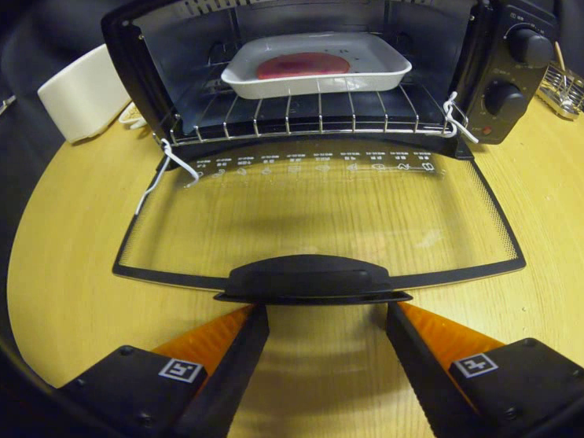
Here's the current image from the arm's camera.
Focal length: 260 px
[request] What distance is the mid rack at (x=306, y=119) from the camera at? Give it in cm. Roughly is fine.
[reply] The depth is 18 cm.
[request] camera to pixel (x=299, y=384) longer than camera to pixel (x=149, y=237)? Yes or no?
[reply] no
[request] how far away is pixel (x=225, y=168) from the camera in this shot
Give it in cm. Roughly is fine.
[reply] Close to 23 cm.
[request] which is nearer, pixel (x=172, y=38) or pixel (x=497, y=49)
[reply] Pixel (x=497, y=49) sits closer.
[request] what depth is pixel (x=469, y=122) at
Give it in cm. Roughly is fine.
[reply] It's 17 cm away.
[request] What's the distance to pixel (x=428, y=160) from the camera position? Give it in cm. Roughly is fine.
[reply] Estimated at 21 cm.
[request] what's the real distance pixel (x=225, y=168) to the mid rack at (x=306, y=119)
Give it in cm. Roughly is fine.
[reply] That's roughly 9 cm.
[request] How much distance lies between pixel (x=172, y=38) and pixel (x=299, y=384), point to point? Give it in cm. Roughly is fine.
[reply] Best guess: 32 cm.
